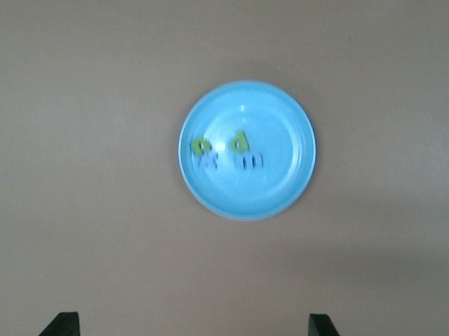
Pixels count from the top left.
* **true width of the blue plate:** 0.200 m
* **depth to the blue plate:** 0.581 m
